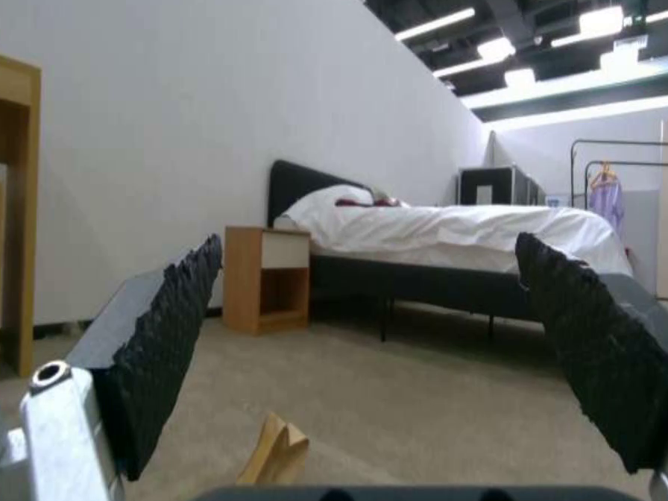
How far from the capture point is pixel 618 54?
20.926 feet

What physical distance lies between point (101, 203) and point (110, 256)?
0.668 feet

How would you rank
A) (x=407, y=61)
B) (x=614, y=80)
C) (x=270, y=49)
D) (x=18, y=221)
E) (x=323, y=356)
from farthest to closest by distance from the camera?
(x=614, y=80) > (x=407, y=61) > (x=270, y=49) > (x=323, y=356) > (x=18, y=221)

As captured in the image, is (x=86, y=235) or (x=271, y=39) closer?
(x=86, y=235)

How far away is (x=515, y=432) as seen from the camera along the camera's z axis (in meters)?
1.06

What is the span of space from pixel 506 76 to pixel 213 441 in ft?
27.10

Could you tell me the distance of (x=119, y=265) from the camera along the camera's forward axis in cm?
192.8

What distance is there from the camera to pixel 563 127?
5.46m

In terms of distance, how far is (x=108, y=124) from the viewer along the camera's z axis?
1.87 metres

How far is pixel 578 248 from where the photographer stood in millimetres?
1409

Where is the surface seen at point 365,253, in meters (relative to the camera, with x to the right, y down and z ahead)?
(0.183, 0.008, 2.088)

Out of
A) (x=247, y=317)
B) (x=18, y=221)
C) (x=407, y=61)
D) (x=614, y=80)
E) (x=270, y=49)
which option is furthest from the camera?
(x=614, y=80)

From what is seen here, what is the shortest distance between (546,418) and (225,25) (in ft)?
7.69

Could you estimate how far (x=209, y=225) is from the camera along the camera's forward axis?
2299 millimetres

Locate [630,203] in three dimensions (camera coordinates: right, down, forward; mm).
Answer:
(4011, -473, 4807)

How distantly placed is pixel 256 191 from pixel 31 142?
4.598ft

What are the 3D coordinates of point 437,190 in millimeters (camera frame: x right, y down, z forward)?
(1329, -585, 4644)

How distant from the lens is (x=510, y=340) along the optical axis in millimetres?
2139

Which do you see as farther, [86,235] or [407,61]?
[407,61]

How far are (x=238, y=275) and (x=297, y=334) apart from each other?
1.342 ft

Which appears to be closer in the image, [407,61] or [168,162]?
[168,162]

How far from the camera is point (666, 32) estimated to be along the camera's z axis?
19.018ft

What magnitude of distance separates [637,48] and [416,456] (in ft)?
25.90
